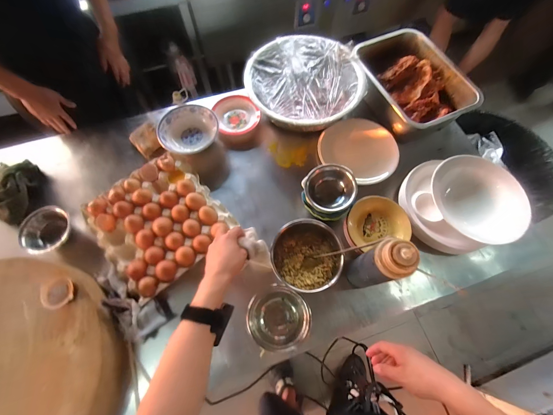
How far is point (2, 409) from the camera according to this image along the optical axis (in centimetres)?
47.1

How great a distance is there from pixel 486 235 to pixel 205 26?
1654 millimetres

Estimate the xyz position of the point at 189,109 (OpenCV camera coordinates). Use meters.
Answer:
(-0.269, -0.302, 0.776)

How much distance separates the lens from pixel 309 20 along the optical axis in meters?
1.510

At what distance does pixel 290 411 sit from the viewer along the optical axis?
1.892 ft

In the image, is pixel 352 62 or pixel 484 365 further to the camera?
pixel 484 365

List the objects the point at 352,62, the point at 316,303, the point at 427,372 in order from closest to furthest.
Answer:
the point at 427,372, the point at 316,303, the point at 352,62

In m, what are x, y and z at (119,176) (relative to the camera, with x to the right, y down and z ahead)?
(-0.462, -0.091, 0.740)

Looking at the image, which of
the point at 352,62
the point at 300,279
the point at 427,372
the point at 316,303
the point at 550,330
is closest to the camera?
the point at 427,372

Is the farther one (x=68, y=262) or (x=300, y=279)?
(x=68, y=262)

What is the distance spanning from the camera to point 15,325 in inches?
20.67

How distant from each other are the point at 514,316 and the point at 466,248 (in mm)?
1296

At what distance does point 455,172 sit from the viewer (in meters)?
0.630

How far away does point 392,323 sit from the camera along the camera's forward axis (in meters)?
1.335

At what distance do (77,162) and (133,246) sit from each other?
372 mm

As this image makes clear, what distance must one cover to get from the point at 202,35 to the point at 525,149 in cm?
176.7

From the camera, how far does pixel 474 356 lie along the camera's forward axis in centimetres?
139.6

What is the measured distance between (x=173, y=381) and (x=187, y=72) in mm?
1697

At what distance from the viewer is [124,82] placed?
1.036 metres

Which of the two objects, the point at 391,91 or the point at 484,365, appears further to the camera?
the point at 484,365

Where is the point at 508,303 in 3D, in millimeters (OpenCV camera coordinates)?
(1313, 543, 1426)

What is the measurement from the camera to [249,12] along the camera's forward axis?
4.706 ft

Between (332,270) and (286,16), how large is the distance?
153.4 cm
